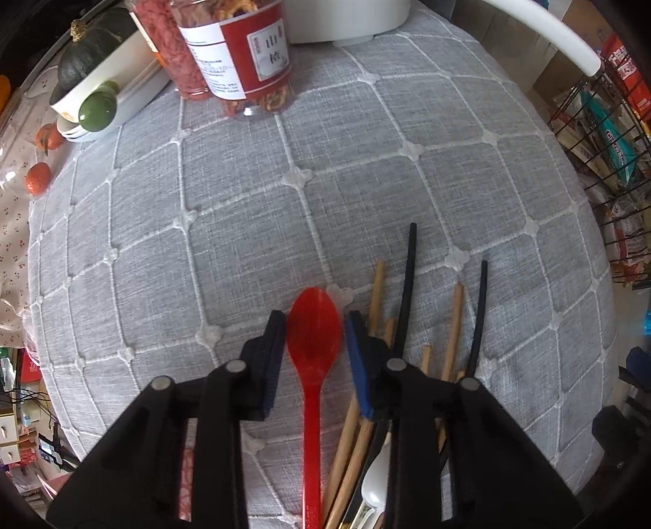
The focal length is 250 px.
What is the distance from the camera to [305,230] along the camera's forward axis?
0.133 m

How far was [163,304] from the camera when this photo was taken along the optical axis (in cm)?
12.9

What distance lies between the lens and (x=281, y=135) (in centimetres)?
14.5

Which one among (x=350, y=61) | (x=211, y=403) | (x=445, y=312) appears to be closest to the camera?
(x=211, y=403)

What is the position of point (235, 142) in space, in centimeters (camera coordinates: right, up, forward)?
(-5.2, 7.4, 14.6)

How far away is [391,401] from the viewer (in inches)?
2.75

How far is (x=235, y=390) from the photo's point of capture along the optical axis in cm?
7.2

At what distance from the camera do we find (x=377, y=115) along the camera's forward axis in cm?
14.3

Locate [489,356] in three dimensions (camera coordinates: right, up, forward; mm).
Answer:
(103, -59, 112)

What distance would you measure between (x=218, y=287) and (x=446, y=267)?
126 mm

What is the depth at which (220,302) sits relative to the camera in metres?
0.128

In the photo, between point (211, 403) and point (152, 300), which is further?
point (152, 300)

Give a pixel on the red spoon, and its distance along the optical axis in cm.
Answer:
(314, 338), 11.6 cm

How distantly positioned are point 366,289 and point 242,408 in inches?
3.25

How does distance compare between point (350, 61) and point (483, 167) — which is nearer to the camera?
point (483, 167)

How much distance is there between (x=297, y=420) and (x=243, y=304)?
70 millimetres

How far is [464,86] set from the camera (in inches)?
5.71

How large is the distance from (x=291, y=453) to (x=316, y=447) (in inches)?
0.93
